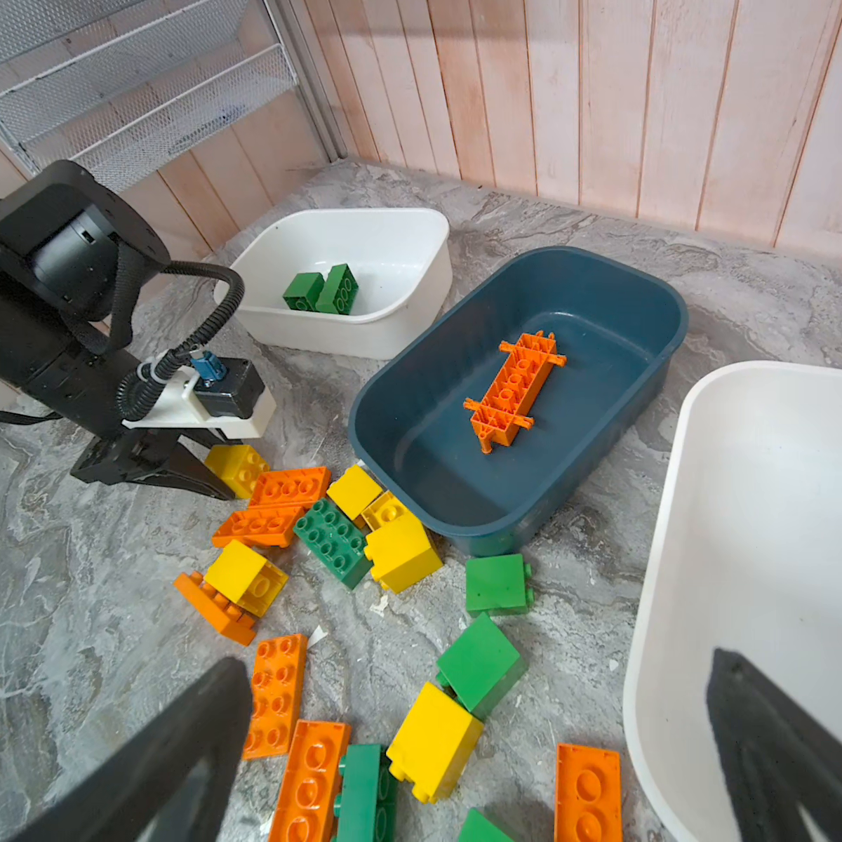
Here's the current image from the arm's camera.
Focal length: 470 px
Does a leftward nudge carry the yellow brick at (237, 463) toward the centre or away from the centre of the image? away from the centre
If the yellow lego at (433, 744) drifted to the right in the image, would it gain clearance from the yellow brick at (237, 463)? yes
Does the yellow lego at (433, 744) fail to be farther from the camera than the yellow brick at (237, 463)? yes
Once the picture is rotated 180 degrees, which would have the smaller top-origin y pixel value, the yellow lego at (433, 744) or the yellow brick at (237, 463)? the yellow lego
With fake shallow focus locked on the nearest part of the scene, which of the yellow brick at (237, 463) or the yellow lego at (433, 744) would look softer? the yellow brick
